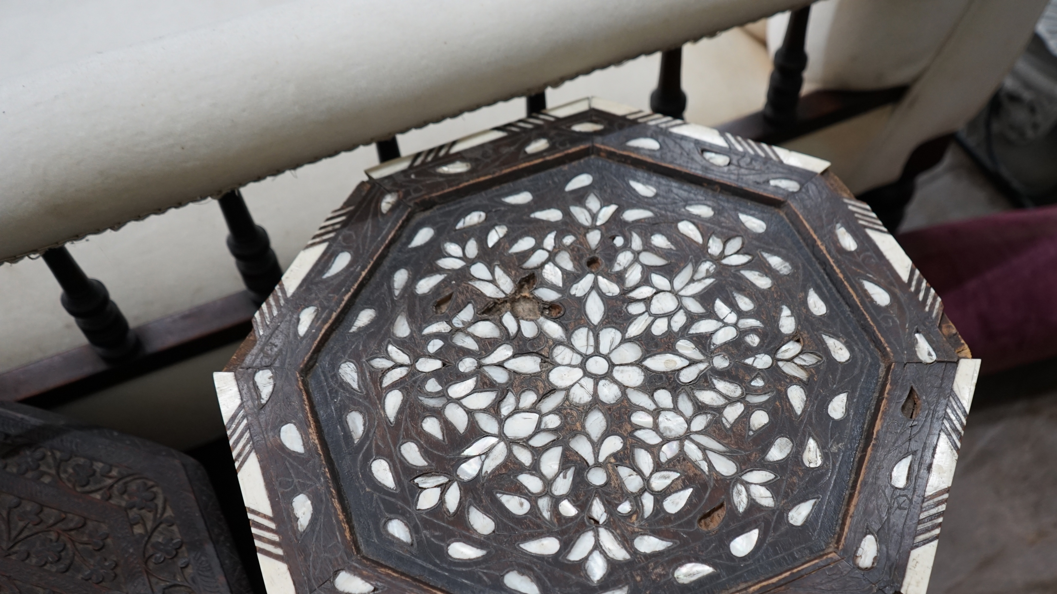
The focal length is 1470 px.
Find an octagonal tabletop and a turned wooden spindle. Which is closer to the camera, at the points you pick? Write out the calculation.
Octagonal tabletop: at (596, 417), depth ≈ 87.0 cm
Turned wooden spindle: at (788, 72), depth ≈ 113.3 cm
Depths: 87.0 < 113.3
Answer: octagonal tabletop
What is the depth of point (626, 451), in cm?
86.0
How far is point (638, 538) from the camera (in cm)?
83.7
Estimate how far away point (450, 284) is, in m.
0.917
